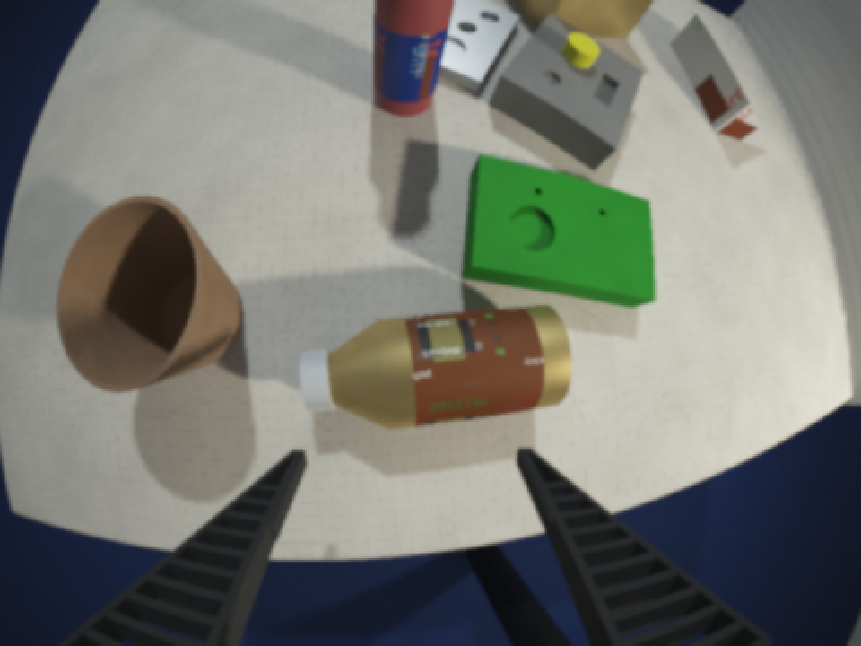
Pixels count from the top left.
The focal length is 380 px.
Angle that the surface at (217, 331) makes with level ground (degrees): 81
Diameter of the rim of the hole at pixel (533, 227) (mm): 28
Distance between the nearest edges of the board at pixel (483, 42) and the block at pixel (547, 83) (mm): 12
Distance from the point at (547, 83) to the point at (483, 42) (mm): 72
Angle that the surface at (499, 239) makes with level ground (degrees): 0
